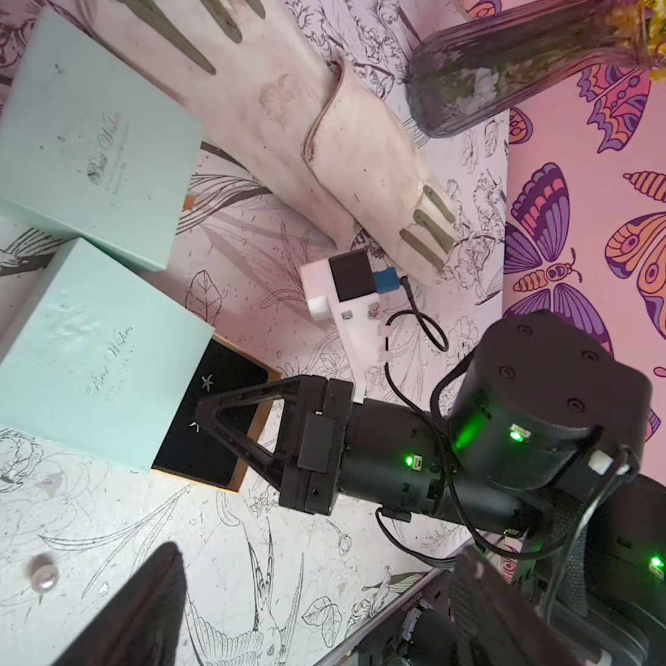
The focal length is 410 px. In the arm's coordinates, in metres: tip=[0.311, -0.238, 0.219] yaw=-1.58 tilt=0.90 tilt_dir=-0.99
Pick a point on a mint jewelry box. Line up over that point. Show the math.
Mint jewelry box: at (91, 370)
Spot straight below the gripper: (83, 436)
Gap right in the picture ≈ 0.005 m
Gap up in the picture ≈ 0.032 m
Picture right, in the arm's axes = (cos(yaw), sin(yaw)) = (cos(-1.58), sin(-1.58)) = (-0.009, -1.000)
Picture up, in the arm's axes = (-sin(yaw), cos(yaw)) = (1.000, -0.009)
Move = gap right × picture right + gap up × picture up = 0.005 × (-0.009, -1.000) + 0.032 × (1.000, -0.009) = (0.032, -0.005) m
Target = tip + move = (0.311, -0.238) + (0.032, -0.005) = (0.343, -0.243) m
Length of the move = √(0.032² + (-0.005)²) = 0.032 m
Lined up to begin with (within 0.02 m)? 0.032 ≥ 0.02, so no
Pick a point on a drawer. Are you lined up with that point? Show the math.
Drawer: at (241, 363)
Spot straight below the gripper: (83, 436)
Gap right in the picture ≈ 0.109 m
Gap up in the picture ≈ 0.028 m
Picture right, in the arm's axes = (cos(yaw), sin(yaw)) = (cos(-1.58), sin(-1.58)) = (-0.009, -1.000)
Picture up, in the arm's axes = (-sin(yaw), cos(yaw)) = (1.000, -0.009)
Move = gap right × picture right + gap up × picture up = 0.109 × (-0.009, -1.000) + 0.028 × (1.000, -0.009) = (0.027, -0.109) m
Target = tip + move = (0.311, -0.238) + (0.027, -0.109) = (0.338, -0.347) m
Length of the move = √(0.027² + (-0.109)²) = 0.112 m
Lined up (within 0.02 m)? 0.112 ≥ 0.02, so no
